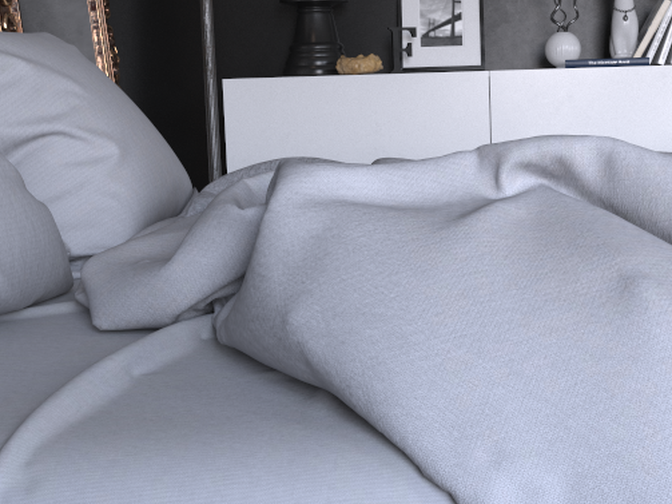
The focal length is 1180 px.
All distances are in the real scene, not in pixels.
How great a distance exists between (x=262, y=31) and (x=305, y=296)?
375 centimetres

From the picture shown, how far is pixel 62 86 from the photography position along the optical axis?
2037 millimetres

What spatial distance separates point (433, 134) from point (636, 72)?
73cm

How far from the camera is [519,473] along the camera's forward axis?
94 cm

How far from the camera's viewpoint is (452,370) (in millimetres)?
1007

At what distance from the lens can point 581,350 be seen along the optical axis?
100 cm

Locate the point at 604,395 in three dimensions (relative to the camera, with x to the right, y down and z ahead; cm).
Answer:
(22, 12, 97)

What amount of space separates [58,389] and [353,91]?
3037 mm

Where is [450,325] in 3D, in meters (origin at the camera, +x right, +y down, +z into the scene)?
(0.10, 0.06, 1.04)

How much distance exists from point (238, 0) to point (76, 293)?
3.29m

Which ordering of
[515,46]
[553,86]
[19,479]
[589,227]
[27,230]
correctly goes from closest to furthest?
1. [19,479]
2. [589,227]
3. [27,230]
4. [553,86]
5. [515,46]

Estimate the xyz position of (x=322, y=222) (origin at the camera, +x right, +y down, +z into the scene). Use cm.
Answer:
(-1, -3, 120)

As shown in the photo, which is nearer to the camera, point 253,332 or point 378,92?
point 253,332

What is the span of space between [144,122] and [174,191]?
0.46 feet

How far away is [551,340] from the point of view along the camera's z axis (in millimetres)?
1016

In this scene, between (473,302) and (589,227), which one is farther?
(589,227)

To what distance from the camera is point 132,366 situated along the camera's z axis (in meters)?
1.28

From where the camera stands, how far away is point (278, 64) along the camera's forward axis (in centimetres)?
476

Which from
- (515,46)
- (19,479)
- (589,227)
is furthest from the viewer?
(515,46)

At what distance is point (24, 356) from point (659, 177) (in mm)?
742

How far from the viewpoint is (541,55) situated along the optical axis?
4.64 m

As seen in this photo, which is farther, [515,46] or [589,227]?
[515,46]

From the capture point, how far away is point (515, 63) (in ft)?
15.3
